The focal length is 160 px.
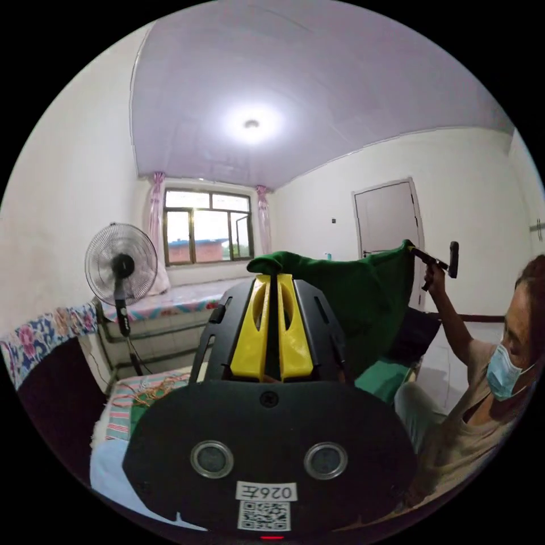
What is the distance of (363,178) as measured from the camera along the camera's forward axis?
9.103ft

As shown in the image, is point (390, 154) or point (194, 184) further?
point (194, 184)

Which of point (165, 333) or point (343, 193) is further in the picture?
point (343, 193)

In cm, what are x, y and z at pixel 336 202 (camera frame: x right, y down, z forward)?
(142.0, -175.5, 333.9)

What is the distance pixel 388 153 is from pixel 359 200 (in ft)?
4.33

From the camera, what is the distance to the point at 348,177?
9.892 ft

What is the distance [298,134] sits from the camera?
2.38 m

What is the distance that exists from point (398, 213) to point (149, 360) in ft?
14.10

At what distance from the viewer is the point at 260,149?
2733 millimetres

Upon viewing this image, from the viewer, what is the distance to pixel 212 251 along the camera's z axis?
380.5 cm

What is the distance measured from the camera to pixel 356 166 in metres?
2.82

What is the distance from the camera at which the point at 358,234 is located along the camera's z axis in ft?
9.93

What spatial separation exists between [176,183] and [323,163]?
3747 millimetres

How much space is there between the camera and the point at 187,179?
3.18 metres

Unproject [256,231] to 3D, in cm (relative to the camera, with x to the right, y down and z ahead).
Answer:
(-55.5, -132.0, 443.4)

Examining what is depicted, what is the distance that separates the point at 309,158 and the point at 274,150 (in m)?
0.93

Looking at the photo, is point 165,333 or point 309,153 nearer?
point 165,333

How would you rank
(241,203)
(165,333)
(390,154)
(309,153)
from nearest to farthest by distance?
(165,333), (390,154), (309,153), (241,203)

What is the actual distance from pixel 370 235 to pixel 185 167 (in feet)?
14.11

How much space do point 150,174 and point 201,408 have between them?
4.52 meters

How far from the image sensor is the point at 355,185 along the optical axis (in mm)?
2925

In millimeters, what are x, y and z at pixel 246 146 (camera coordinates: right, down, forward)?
(-596, -2693, 2592)

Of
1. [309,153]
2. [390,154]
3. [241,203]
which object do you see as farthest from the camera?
[241,203]
